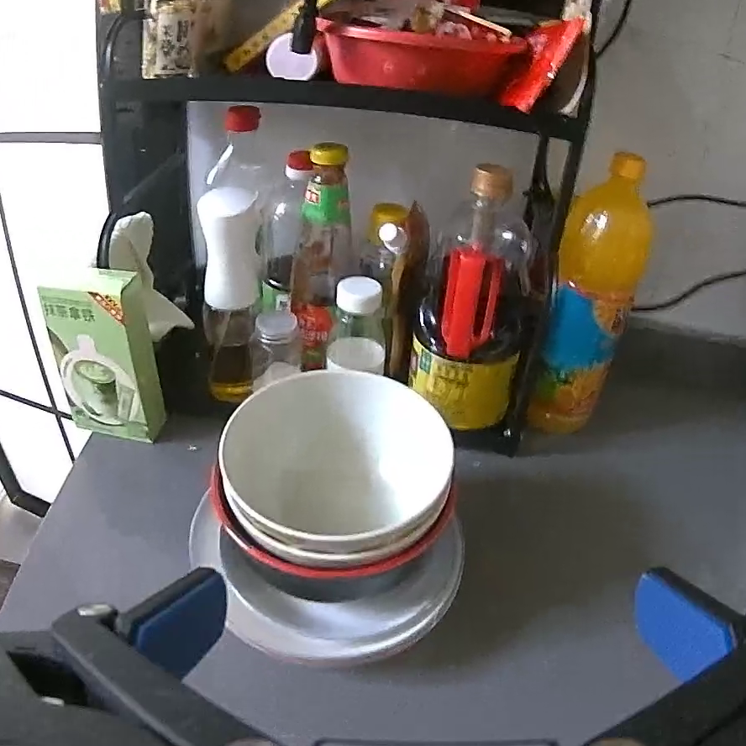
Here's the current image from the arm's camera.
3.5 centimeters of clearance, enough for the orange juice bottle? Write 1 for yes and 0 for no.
0
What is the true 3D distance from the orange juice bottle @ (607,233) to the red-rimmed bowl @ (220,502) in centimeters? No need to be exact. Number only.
37
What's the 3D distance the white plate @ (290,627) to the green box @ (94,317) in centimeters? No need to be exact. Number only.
30
